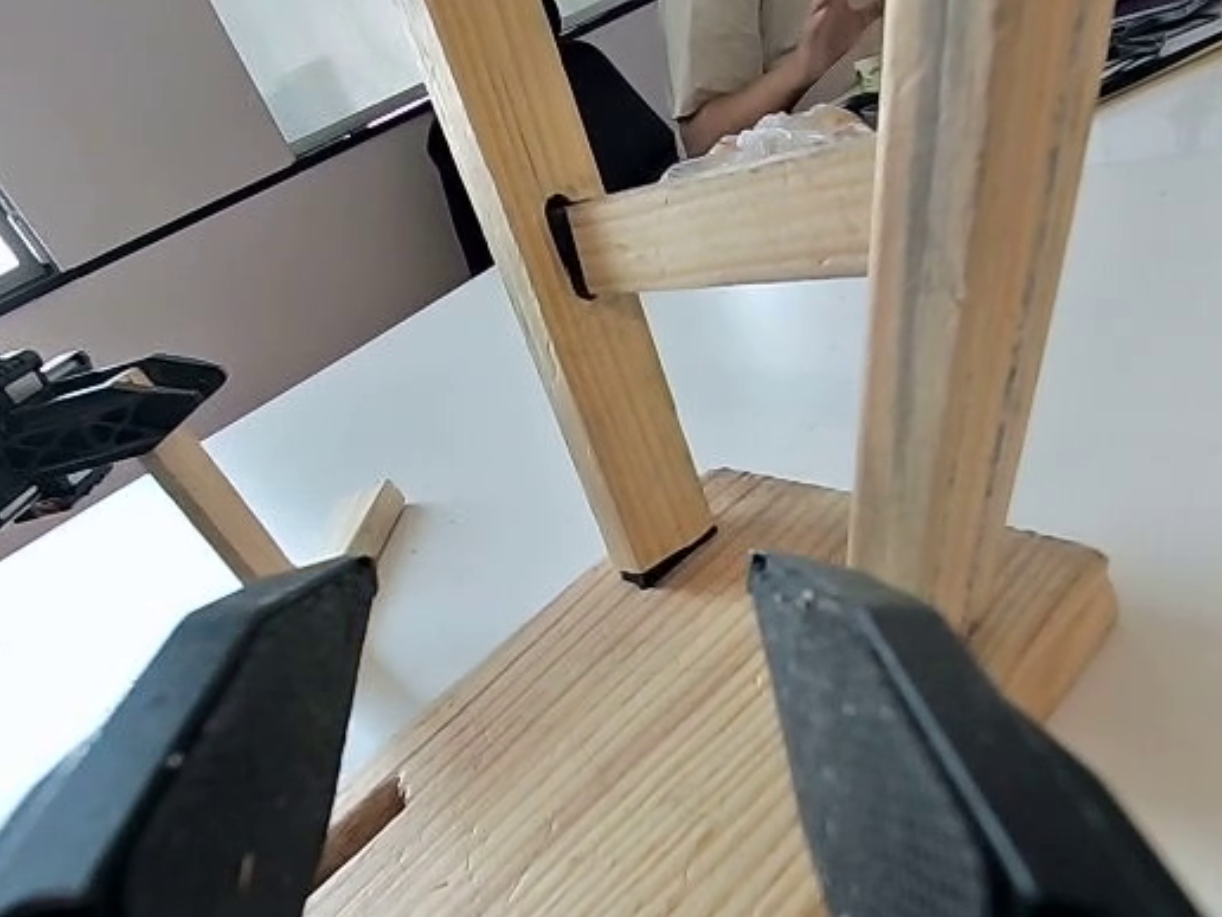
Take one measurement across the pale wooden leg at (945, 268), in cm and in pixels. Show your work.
Real span ≈ 3.2 cm
Endpoints: (873, 263), (1060, 276)
Span in the image = √((1060 - 873)² + (276 - 263)²) = 187 px
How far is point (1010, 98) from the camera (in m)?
0.099
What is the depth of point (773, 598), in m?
0.094
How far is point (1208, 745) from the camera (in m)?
0.153
